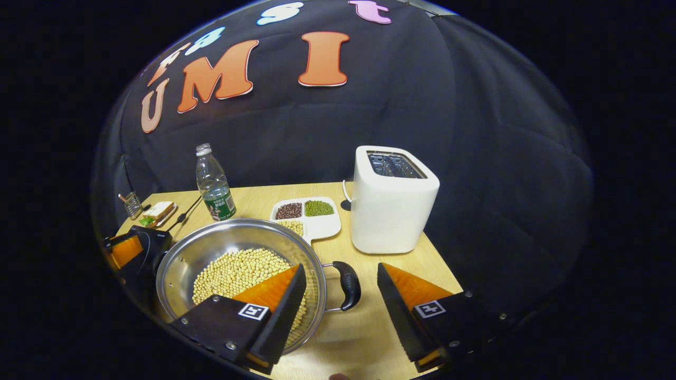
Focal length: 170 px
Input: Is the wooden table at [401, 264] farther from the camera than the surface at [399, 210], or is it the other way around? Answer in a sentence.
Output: Checking the wooden table at [401, 264] against the surface at [399, 210], the farther from the camera turns out to be the wooden table at [401, 264].
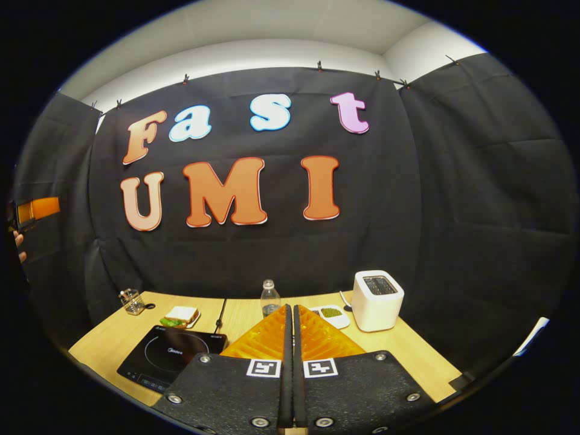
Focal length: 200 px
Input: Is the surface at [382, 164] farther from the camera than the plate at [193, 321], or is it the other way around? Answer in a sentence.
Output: Checking the surface at [382, 164] against the plate at [193, 321], the farther from the camera turns out to be the surface at [382, 164].
